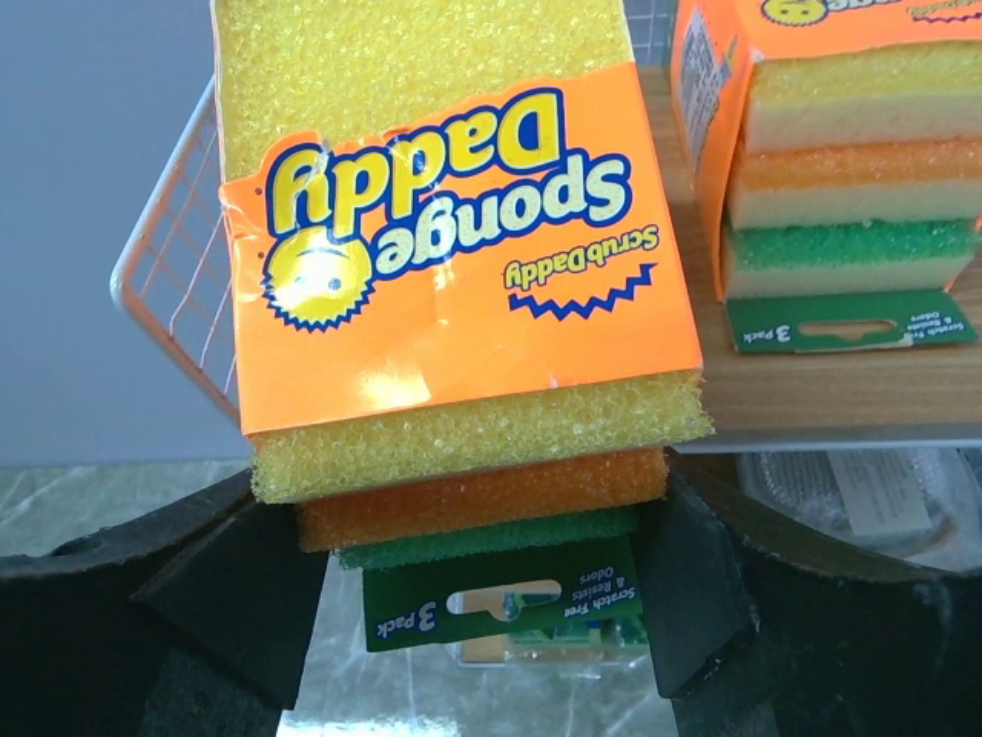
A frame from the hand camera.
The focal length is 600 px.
Q1. how long is the thing, the orange pack seen at 476,252
Use a full sentence.
A1. The length of the orange pack seen at 476,252 is about 2.8 in.

Q2. How wide is the orange pack seen at 476,252, for grasping purposes? Use a full sentence.
A2. The orange pack seen at 476,252 has a width of 1.9 in.

Q3. Estimate depth: the orange pack seen at 476,252. Use a full sentence.
A3. The z-distance from the camera to the orange pack seen at 476,252 is 3.8 in.

